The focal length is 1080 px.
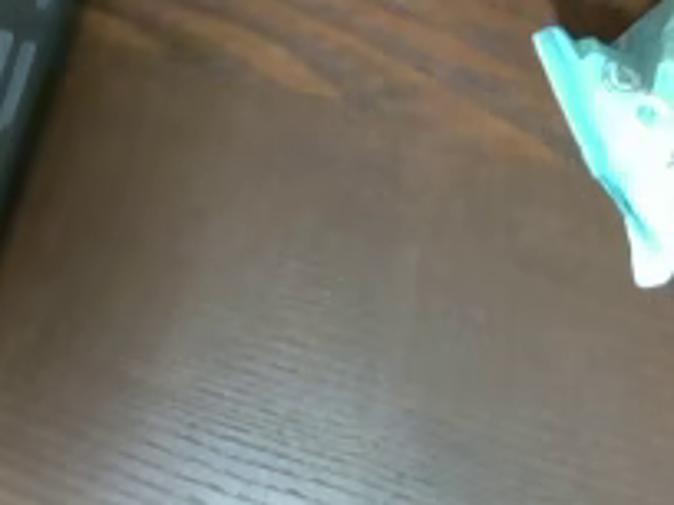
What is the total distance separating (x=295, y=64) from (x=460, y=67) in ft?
0.175

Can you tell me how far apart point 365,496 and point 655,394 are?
0.099 m

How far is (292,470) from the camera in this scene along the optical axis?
0.352m

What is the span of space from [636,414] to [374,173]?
114 mm

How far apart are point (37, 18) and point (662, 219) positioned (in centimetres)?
19.1

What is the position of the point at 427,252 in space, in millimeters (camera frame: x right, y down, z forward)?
(30, 0, 345)

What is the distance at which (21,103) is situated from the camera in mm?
337

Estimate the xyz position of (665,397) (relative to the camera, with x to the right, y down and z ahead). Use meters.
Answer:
(0.105, 0.046, 0.336)

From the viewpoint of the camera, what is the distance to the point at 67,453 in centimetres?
36.2

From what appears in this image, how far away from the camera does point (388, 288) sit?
34.7cm

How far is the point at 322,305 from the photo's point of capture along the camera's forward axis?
34.9 centimetres

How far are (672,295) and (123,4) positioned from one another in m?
0.201

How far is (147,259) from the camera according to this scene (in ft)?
1.171

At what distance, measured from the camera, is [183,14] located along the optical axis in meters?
0.354

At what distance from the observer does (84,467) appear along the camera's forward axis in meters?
0.361

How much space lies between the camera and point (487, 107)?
34.1 cm

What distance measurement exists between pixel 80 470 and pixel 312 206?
0.117m

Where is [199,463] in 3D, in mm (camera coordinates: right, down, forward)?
(-45, 70, 356)
